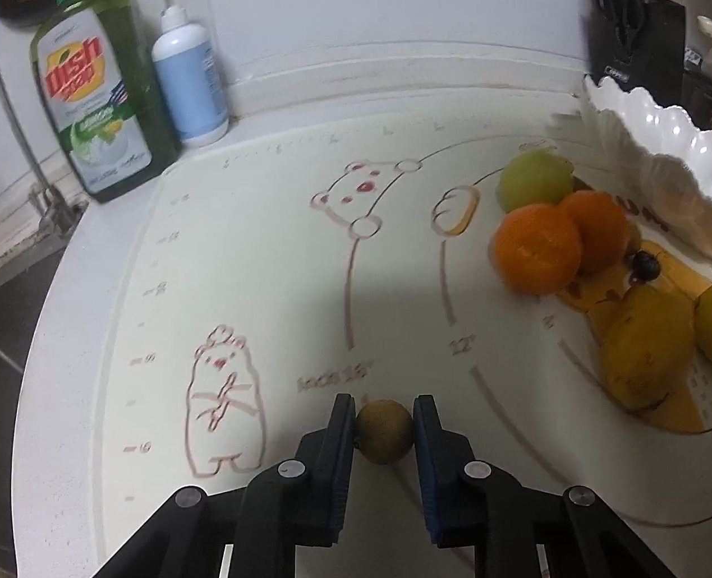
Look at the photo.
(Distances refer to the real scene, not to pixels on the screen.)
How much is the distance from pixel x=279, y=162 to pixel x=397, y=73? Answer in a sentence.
A string stretched from pixel x=279, y=162 to pixel x=397, y=73 would measure 21.1 centimeters.
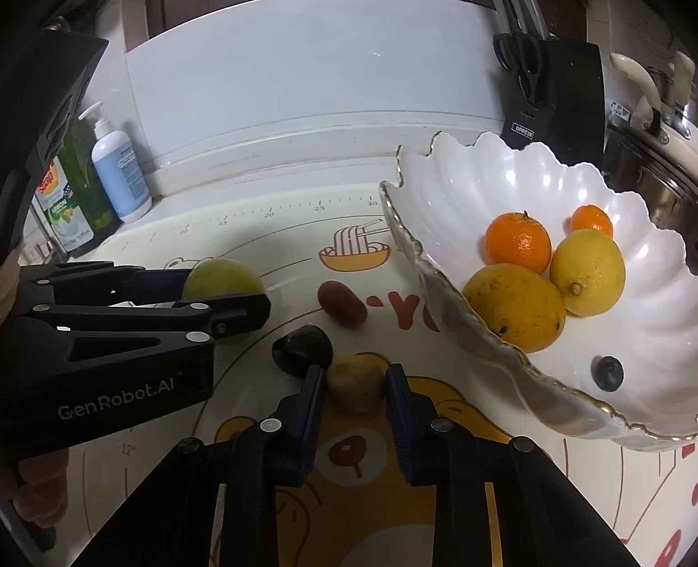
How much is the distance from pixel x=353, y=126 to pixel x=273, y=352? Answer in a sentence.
A string stretched from pixel x=353, y=126 to pixel x=273, y=352 would measure 31.1 centimeters.
